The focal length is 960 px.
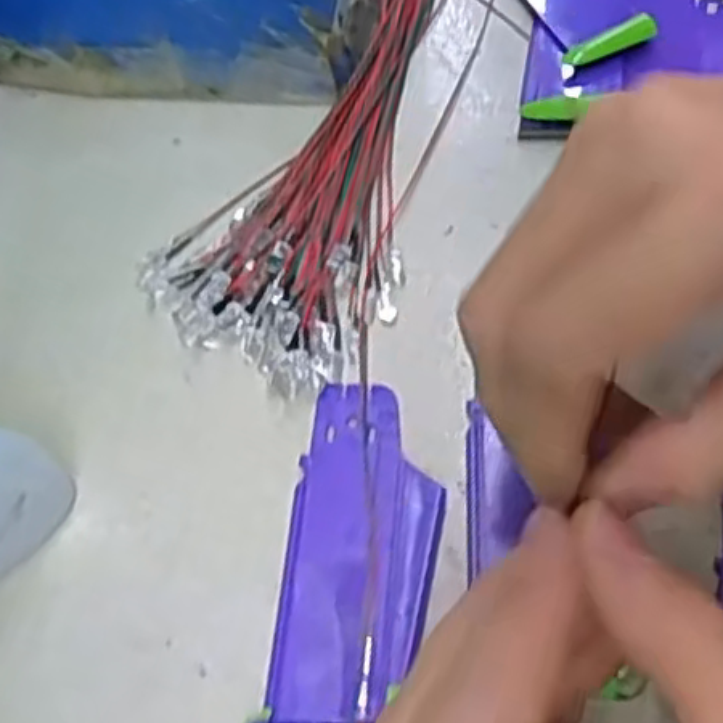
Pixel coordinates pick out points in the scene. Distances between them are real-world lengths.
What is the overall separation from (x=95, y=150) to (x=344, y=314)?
0.107 meters

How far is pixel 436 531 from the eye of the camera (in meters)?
0.251

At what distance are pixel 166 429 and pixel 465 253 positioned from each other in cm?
9.9

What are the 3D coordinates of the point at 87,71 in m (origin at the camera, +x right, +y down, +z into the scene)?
(-0.091, -0.097, 0.313)

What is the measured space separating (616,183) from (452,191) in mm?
133

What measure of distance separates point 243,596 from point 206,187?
124 mm

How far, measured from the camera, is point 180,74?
0.309 meters

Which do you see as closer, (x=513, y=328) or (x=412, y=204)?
(x=513, y=328)

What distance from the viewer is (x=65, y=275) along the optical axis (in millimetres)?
297

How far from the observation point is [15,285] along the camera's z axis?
29.7cm

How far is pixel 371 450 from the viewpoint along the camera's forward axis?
0.858 ft

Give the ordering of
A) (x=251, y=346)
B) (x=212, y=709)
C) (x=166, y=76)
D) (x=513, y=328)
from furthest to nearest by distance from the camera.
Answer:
(x=166, y=76), (x=251, y=346), (x=212, y=709), (x=513, y=328)

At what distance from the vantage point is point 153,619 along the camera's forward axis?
259 millimetres

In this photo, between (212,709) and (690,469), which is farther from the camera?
(212,709)

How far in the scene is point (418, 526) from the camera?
25.1cm

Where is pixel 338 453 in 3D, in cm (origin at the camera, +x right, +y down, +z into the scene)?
(-0.6, 2.3, 26.3)

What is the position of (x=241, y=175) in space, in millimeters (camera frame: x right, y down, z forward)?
(-38, -60, 302)

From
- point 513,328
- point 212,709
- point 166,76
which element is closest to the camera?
point 513,328

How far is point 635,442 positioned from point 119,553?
0.480 ft

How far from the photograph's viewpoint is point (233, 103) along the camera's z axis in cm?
31.2

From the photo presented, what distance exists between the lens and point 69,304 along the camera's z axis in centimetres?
29.4

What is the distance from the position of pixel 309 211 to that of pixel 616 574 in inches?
6.12

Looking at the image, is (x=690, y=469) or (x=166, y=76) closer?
(x=690, y=469)
